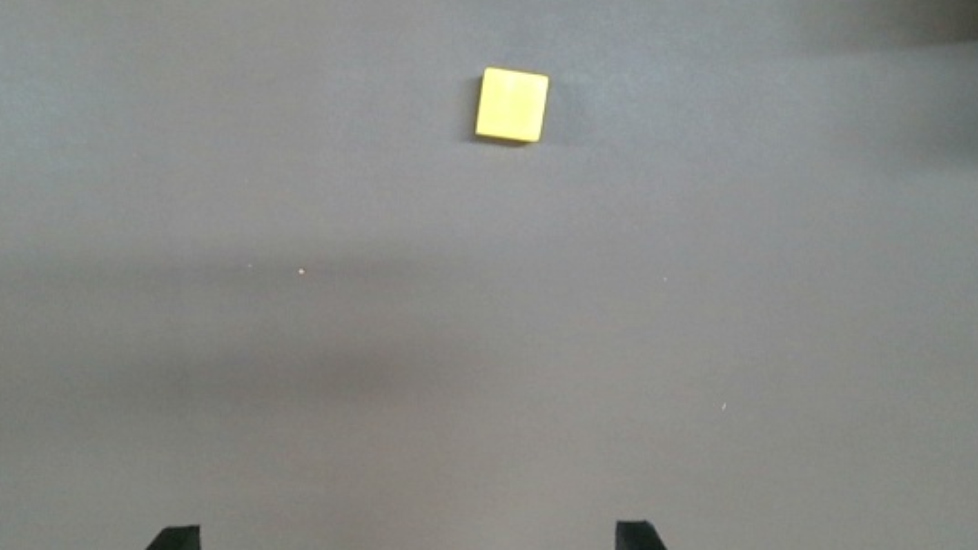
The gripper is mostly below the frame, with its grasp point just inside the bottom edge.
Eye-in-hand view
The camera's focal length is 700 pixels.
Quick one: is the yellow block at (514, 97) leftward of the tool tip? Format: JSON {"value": false}
